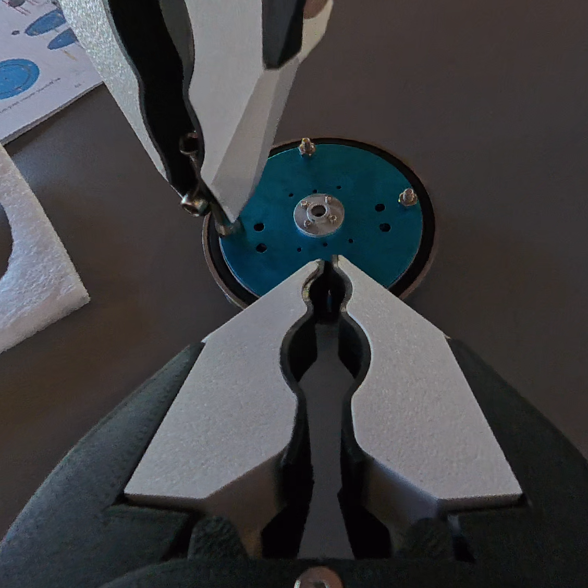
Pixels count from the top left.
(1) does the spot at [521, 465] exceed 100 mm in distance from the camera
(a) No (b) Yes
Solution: a
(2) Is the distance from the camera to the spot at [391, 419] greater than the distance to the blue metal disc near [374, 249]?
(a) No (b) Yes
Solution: a
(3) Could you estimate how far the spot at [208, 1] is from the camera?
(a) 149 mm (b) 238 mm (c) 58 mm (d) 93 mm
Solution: d
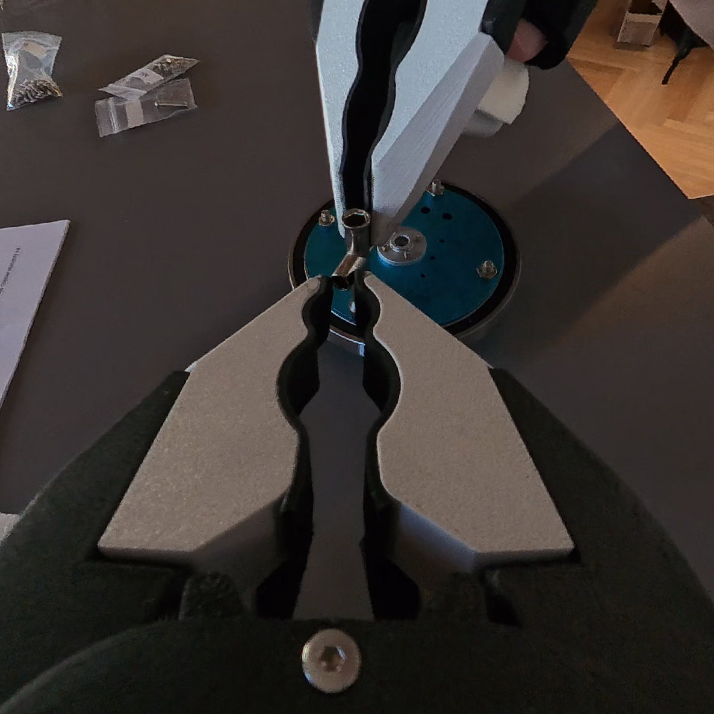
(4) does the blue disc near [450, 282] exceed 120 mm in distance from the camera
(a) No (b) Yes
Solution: b
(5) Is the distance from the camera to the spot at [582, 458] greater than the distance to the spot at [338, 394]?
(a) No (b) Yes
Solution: a
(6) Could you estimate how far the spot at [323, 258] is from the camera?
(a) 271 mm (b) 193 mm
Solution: b
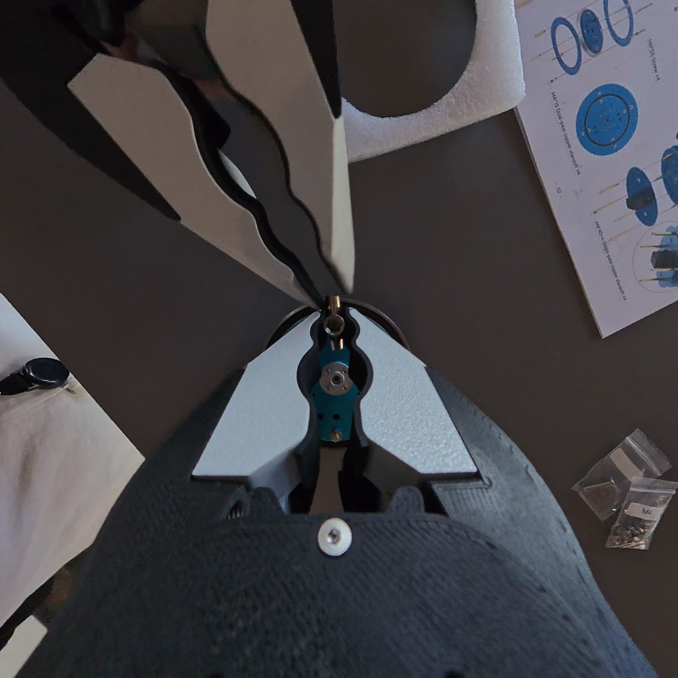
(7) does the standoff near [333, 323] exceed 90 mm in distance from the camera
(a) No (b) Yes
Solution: b
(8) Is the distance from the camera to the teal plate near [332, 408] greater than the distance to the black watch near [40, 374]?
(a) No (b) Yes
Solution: a
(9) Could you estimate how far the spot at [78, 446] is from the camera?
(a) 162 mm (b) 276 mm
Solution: b
